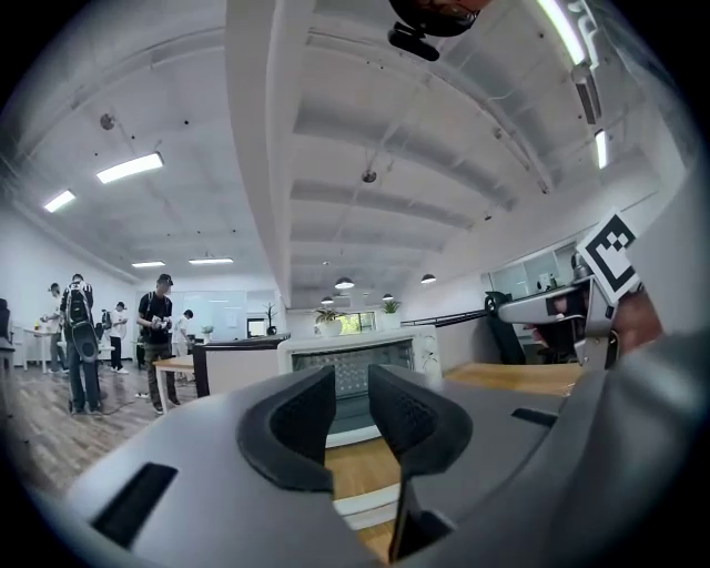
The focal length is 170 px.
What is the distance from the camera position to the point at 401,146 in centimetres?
212.6

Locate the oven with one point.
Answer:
(356, 359)

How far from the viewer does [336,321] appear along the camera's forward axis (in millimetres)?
427

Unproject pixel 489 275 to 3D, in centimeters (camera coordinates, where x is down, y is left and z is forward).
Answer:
(-26.8, -419.3, 421.4)

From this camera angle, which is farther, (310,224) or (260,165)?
(310,224)

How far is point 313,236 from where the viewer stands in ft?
13.672

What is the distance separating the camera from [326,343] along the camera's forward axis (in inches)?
14.59

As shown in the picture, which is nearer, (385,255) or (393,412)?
(393,412)

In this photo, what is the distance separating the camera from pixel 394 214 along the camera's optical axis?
3802 mm

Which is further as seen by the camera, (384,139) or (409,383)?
(384,139)

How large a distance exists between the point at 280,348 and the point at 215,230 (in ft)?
14.542

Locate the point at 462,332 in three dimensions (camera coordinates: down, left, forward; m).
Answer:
(0.278, -0.646, 0.852)

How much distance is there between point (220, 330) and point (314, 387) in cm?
505.7

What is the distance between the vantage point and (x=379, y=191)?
3152mm

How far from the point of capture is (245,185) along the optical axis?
1.049 m

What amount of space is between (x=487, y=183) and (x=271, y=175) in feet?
14.169

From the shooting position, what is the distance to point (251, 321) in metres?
4.084

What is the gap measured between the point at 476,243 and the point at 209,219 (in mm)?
7155
